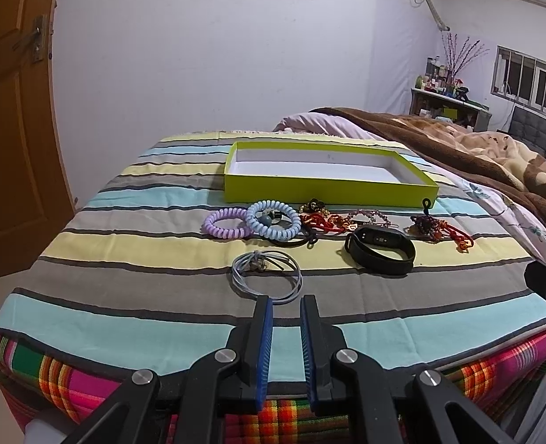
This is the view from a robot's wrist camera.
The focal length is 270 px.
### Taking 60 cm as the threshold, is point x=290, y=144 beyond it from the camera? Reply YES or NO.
NO.

